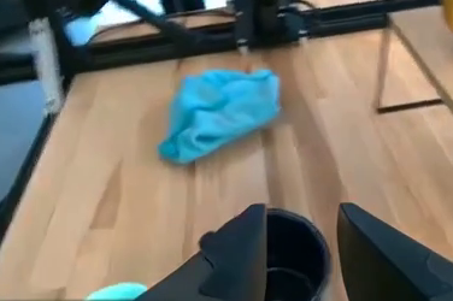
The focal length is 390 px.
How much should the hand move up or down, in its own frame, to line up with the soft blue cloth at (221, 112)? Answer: 80 mm down
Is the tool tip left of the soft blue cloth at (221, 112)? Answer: Nope
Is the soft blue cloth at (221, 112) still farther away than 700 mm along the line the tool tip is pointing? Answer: Nope
